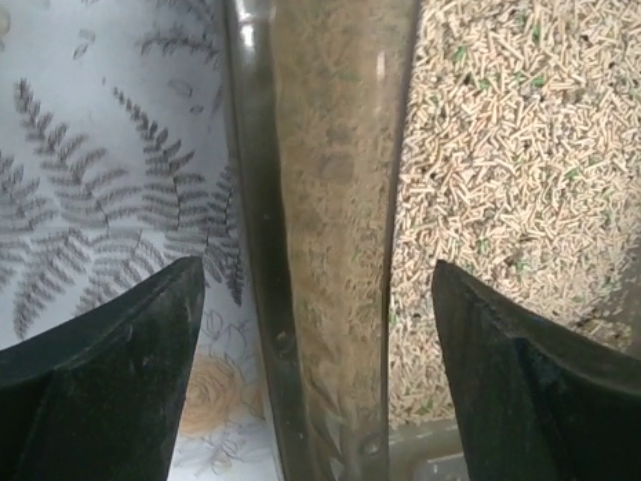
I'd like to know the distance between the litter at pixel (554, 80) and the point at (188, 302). ~18.2 cm.
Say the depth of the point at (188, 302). ~14.0 cm.
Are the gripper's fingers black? Yes, the gripper's fingers are black.
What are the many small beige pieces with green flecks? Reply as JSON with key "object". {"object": "pellet litter"}
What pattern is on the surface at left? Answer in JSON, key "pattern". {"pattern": "grey fern leaves and flowers on a pale background"}
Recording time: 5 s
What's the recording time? 5 seconds
